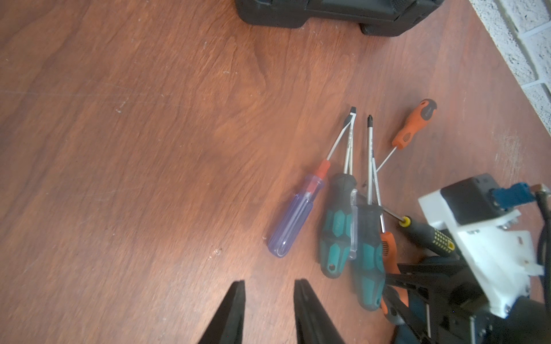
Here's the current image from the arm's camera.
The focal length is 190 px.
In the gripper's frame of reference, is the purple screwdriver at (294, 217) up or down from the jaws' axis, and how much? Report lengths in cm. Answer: down: 3
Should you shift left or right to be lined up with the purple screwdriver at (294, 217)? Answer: right
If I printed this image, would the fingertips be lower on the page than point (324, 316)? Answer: no
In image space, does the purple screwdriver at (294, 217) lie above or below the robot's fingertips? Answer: above
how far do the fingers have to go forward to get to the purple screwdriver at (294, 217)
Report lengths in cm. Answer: 9
